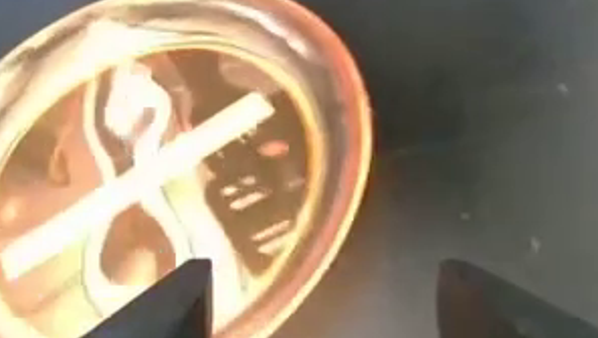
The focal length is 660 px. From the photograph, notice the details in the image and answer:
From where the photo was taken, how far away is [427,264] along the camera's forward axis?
0.570 ft

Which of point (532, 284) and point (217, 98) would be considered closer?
point (532, 284)

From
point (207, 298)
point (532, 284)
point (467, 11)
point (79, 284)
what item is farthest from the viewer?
point (467, 11)

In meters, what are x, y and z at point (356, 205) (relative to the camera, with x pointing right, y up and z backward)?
(0.016, -0.010, -0.183)

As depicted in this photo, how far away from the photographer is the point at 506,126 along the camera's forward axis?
0.19 m

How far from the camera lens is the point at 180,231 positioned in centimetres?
18.9

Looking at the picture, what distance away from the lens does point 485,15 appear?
0.706ft

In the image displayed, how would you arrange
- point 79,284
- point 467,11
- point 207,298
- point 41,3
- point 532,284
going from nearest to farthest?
point 207,298 → point 532,284 → point 79,284 → point 467,11 → point 41,3

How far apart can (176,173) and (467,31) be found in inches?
4.06

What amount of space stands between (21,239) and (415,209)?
0.12m

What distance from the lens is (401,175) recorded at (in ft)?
0.62

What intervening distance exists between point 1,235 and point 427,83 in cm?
14.2

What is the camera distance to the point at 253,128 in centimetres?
20.0

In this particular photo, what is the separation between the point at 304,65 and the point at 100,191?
0.07m

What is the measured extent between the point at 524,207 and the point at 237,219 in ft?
0.26

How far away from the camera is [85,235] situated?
0.639 feet

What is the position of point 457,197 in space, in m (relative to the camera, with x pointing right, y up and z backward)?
(0.043, -0.008, -0.182)

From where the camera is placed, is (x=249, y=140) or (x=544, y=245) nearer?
(x=544, y=245)

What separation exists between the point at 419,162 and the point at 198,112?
70 mm

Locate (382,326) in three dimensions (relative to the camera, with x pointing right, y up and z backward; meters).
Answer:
(0.021, -0.040, -0.167)

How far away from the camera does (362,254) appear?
17.9cm

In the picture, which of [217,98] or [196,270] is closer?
[196,270]

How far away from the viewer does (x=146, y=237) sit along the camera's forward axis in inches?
7.49
